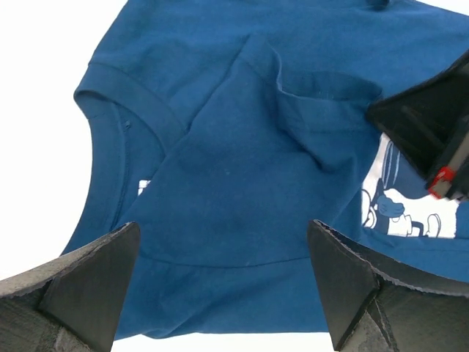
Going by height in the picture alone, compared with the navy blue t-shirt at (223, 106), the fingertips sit lower.
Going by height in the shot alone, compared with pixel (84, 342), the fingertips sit higher.
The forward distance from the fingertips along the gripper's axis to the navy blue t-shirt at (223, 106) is 5 in.
